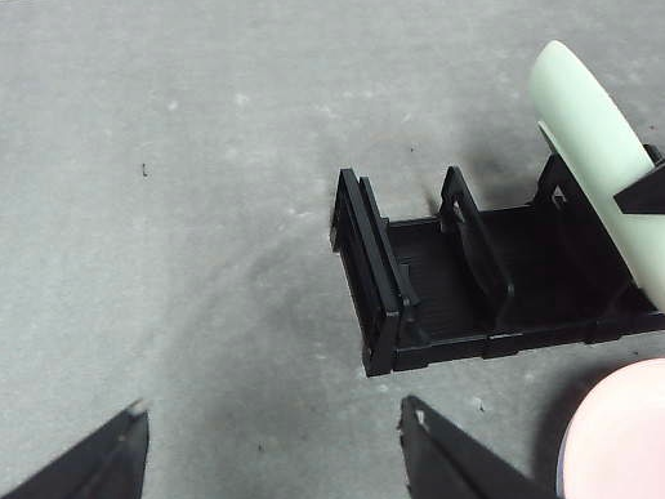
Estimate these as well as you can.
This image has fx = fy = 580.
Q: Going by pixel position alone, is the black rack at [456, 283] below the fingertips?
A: No.
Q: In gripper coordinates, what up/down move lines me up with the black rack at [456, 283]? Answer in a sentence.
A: Shift 8.5 centimetres down.
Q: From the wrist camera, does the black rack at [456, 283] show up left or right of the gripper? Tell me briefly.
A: The black rack at [456, 283]? right.
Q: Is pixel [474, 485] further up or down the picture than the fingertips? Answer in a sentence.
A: In the picture, pixel [474, 485] appears further down.
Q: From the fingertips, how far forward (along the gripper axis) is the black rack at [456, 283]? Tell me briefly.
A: Something like 30.0 centimetres.
